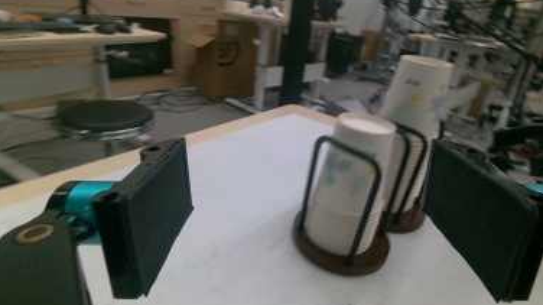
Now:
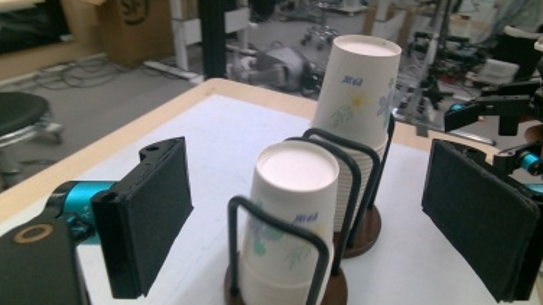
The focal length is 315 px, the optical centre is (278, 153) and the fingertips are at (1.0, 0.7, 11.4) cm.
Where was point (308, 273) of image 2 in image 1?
[361, 205]
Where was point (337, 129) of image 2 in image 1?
[397, 118]
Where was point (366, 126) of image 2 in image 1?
[419, 118]
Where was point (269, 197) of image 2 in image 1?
[345, 136]
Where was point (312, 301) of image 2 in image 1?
[359, 235]
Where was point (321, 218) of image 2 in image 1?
[378, 159]
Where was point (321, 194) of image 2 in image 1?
[380, 139]
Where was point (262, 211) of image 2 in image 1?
[340, 143]
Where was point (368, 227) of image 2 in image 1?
[413, 215]
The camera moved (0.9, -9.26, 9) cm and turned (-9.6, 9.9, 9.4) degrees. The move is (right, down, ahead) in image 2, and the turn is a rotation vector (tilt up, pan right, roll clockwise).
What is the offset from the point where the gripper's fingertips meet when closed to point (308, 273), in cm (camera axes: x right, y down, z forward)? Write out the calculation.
In image 1: (361, 205)
Lens distortion: small
Without the rotation = (361, 205) rotated by (9.6, -9.9, -9.4) degrees = (307, 142)
Parallax in y = 142 - 273 = -131 px
Pixels from centre = 142 - 153 = -11 px
Depth = (focal length × move down - pixels from centre × move ahead) / parallax = (315 × (-9.26) - (-11) × 9) / (-131) = (-2916.9 - (-99)) / (-131) = -2817.9 / (-131) = 21.5 cm
Right of the camera = (x - centre x) × depth / focal length = (308 - 278) × 21.5 / 315 = 2.0 cm
Down from the camera = (y - centre y) × depth / focal length = (273 - 153) × 21.5 / 315 = 8.2 cm
Offset = (right, down, depth) - fingertips = (2.0, 8.2, 21.5) - (1.0, 0.7, 11.4) = (1.0, 7.5, 10.1) cm
Would closing now pinch that exact spot? no
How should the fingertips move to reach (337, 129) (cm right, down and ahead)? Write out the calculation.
In image 1: (397, 118)
Lens distortion: small
Without the rotation = (397, 118) rotated by (9.6, -9.9, -9.4) degrees = (330, 51)
Parallax in y = 51 - 129 = -78 px
Pixels from centre = 51 - 153 = -102 px
Depth = (focal length × move down - pixels from centre × move ahead) / parallax = (315 × (-9.26) - (-102) × 9) / (-78) = (-2916.9 - (-918)) / (-78) = -1998.9 / (-78) = 25.6 cm
Right of the camera = (x - centre x) × depth / focal length = (337 - 278) × 25.6 / 315 = 4.8 cm
Down from the camera = (y - centre y) × depth / focal length = (129 - 153) × 25.6 / 315 = -2.0 cm
Offset = (right, down, depth) - fingertips = (4.8, -2.0, 25.6) - (1.0, 0.7, 11.4) = (3.8, -2.7, 14.2) cm
Would closing now pinch that exact spot? no
